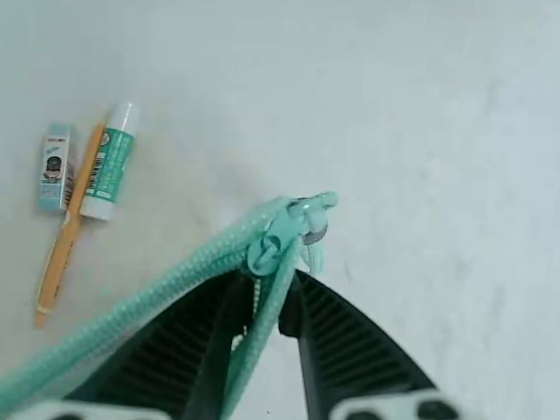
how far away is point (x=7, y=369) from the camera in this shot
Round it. I'd say 11 in.
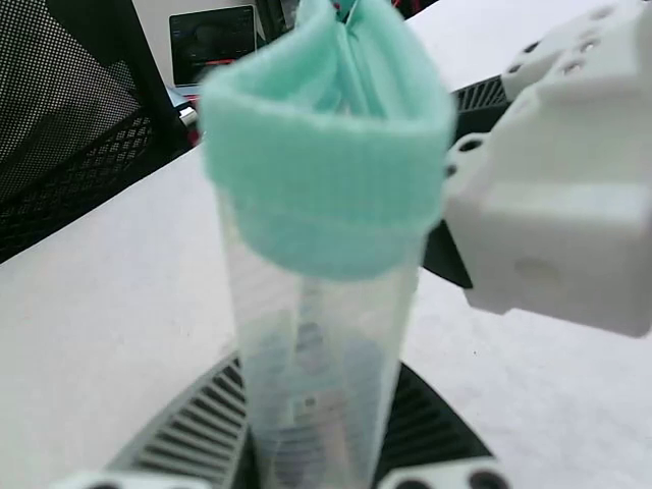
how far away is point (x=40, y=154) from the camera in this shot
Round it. I'd say 26 in.
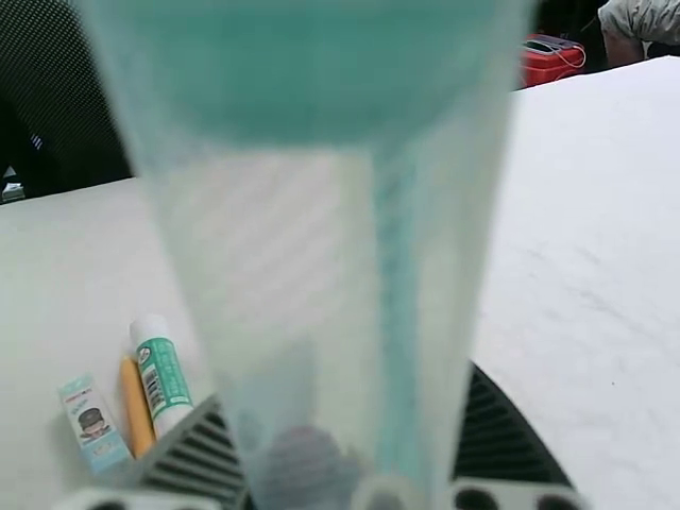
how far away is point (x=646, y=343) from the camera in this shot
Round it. I'd say 10 in.
